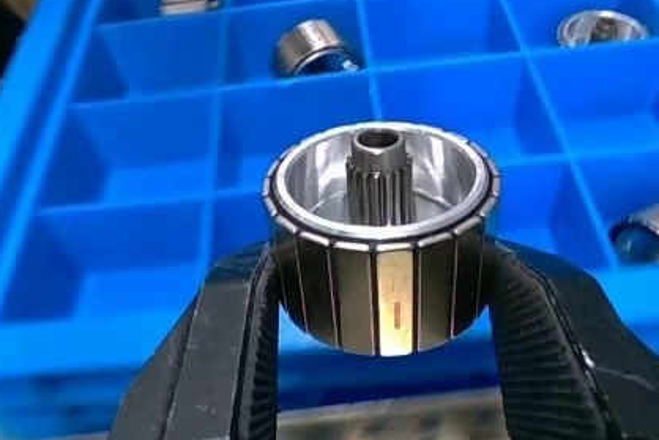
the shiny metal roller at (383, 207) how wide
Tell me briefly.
Close to 3.0 cm.

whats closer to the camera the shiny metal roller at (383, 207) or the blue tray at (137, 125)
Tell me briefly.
the shiny metal roller

